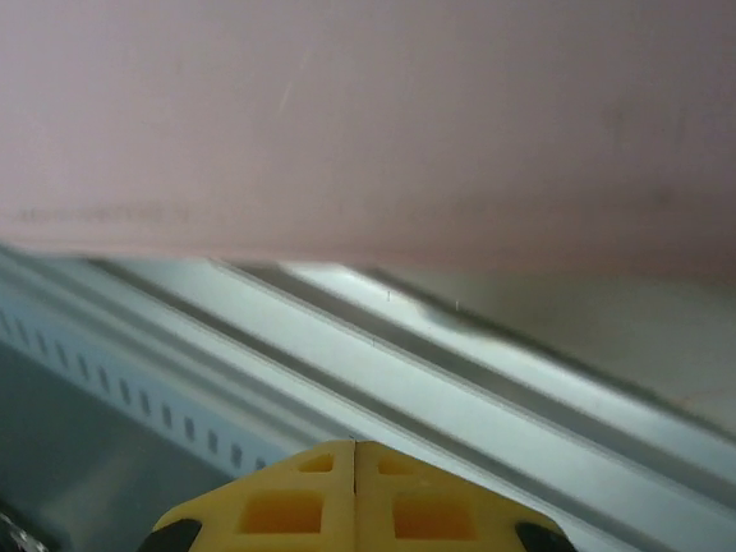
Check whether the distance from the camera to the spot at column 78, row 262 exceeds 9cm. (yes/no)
yes
